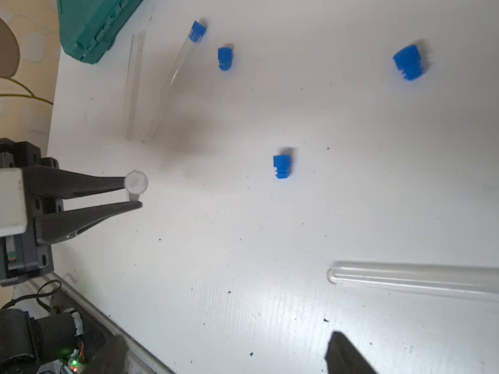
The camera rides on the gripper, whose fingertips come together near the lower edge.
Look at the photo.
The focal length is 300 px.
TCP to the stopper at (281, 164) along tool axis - 0.195 meters
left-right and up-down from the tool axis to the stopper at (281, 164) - right: 0.055 meters; down: 0.021 meters
